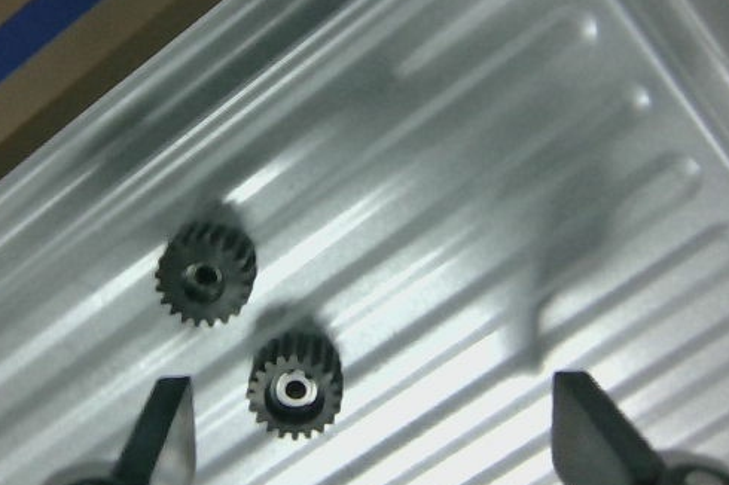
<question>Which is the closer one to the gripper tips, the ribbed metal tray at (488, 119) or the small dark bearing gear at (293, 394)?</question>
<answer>small dark bearing gear</answer>
